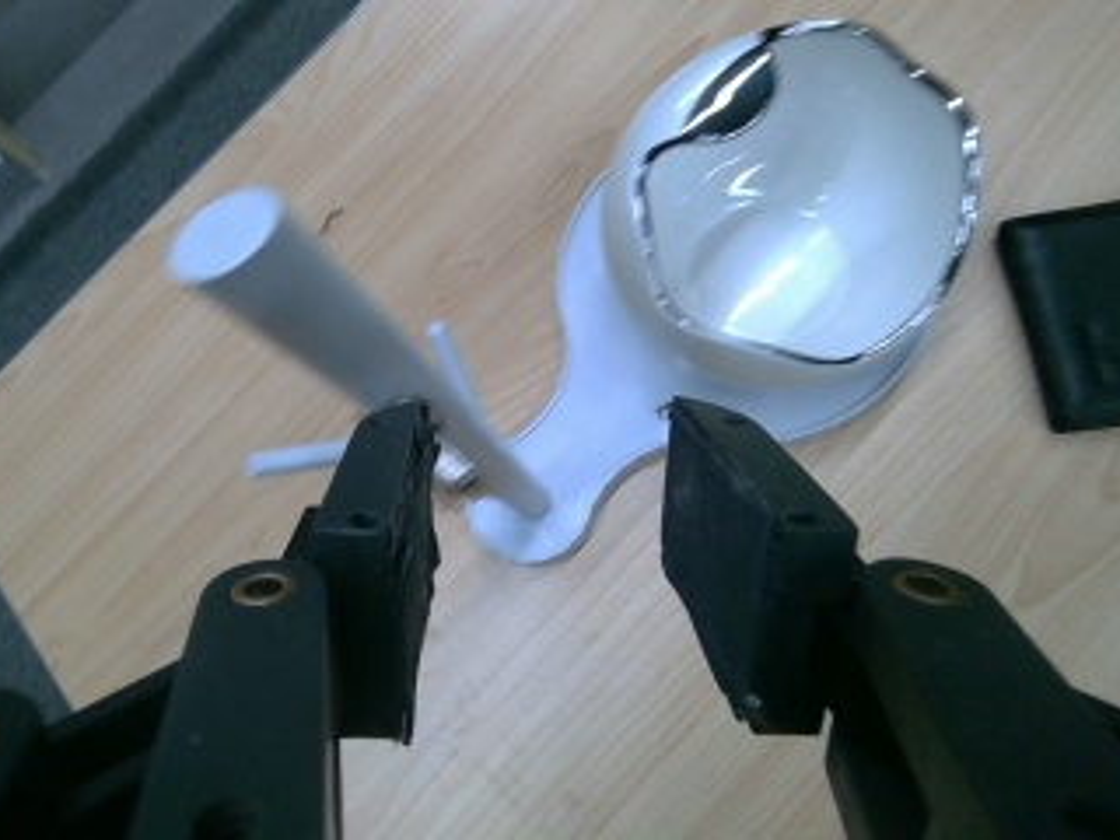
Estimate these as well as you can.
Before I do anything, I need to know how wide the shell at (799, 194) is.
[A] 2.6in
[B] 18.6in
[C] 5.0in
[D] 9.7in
[C]
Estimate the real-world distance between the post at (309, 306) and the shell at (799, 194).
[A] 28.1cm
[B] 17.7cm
[A]
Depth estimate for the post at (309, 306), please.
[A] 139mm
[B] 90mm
[A]
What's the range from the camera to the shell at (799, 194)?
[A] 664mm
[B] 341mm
[B]
